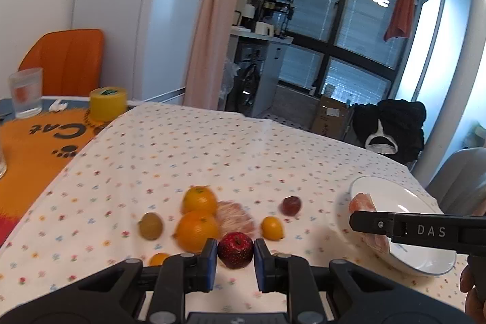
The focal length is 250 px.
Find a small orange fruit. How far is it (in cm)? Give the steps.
Position in the image: (197, 227)
Endpoints: (178, 245), (213, 216)
Size in the image = sqrt((213 - 178)**2 + (245 - 216)**2) = 45 px
Physical size ~ 4.4 cm
Depth = focal length * physical size / size in the image = 250 * 4.4 / 45 = 24.4 cm
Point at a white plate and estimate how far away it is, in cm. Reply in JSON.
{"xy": [390, 197], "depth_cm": 37.7}
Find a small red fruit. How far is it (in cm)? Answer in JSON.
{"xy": [234, 251], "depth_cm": 13.9}
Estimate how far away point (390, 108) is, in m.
1.12
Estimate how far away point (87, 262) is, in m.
0.20
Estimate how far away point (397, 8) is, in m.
1.41
